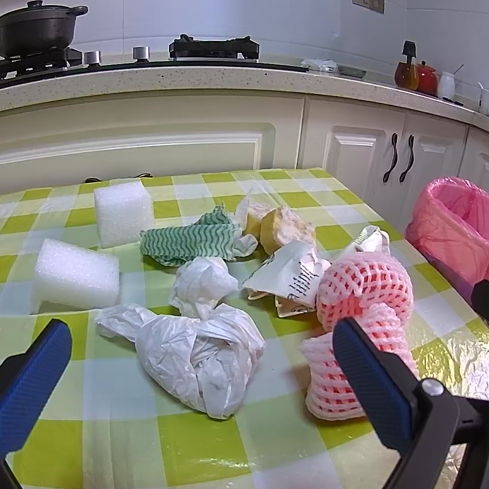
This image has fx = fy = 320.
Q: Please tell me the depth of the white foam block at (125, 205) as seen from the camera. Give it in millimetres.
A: I'd say 358 millimetres.
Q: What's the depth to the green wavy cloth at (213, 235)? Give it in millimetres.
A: Maybe 284 millimetres.
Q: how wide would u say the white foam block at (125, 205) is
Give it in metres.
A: It's about 0.068 metres across.
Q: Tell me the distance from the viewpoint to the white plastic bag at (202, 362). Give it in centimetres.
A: Close to 20.1 centimetres.
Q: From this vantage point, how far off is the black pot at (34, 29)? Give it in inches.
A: It's about 21.5 inches away.
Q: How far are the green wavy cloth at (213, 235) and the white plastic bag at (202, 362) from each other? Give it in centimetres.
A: It's about 12.0 centimetres.
